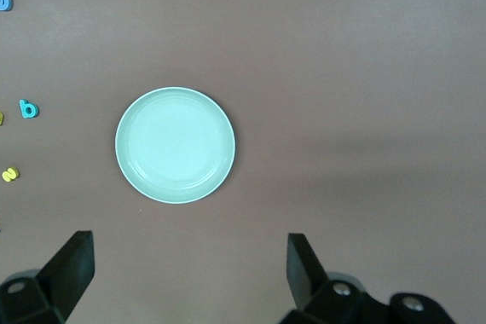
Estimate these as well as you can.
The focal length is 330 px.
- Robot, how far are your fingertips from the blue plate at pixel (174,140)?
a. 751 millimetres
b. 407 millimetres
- b. 407 millimetres
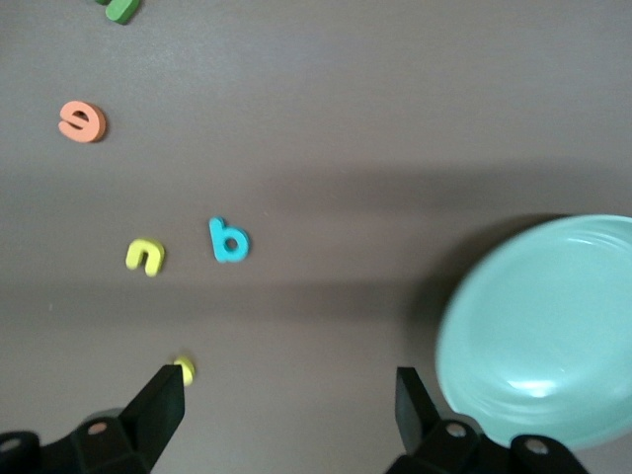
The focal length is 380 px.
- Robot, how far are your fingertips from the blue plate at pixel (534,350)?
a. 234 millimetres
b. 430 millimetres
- a. 234 millimetres
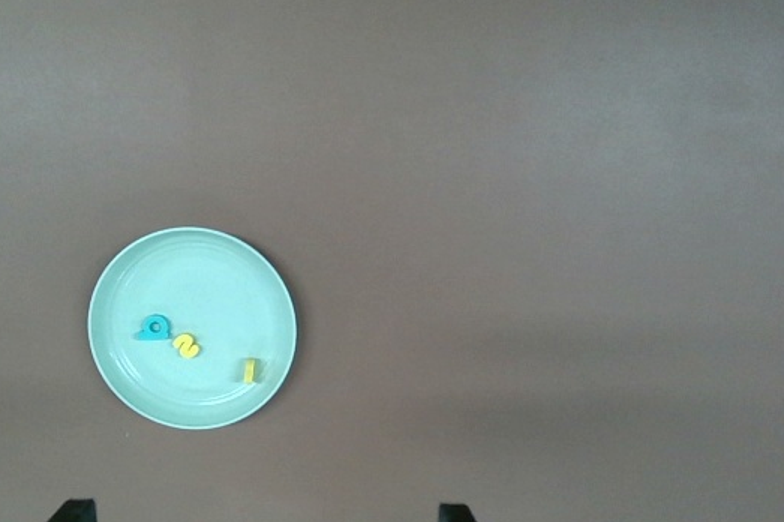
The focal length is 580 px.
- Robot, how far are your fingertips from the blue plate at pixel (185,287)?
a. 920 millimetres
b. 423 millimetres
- b. 423 millimetres
